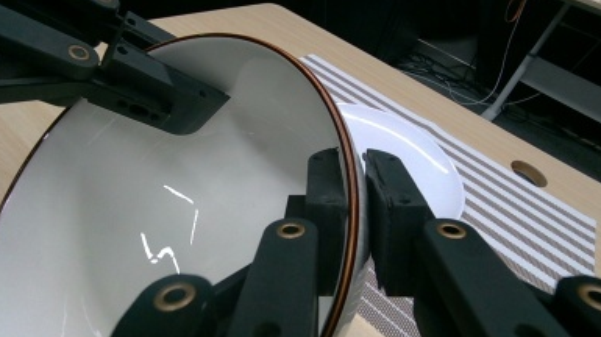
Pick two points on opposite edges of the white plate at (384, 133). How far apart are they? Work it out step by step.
True size: about 17.8 cm
Opposite edges: (346, 104), (464, 201)
Size in pixels = sqrt((464 - 346)^2 + (201 - 104)^2) = 153 px
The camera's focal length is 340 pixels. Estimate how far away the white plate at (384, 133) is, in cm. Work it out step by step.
Distance from the camera = focal length * true size / size in pixels = 340 * 17.8 / 153 = 39.6 cm
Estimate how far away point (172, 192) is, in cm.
15.3
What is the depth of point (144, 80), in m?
0.110
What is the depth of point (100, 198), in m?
0.143
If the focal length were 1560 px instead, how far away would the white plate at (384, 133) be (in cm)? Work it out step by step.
Distance from the camera = focal length * true size / size in pixels = 1560 * 17.8 / 153 = 181.5 cm
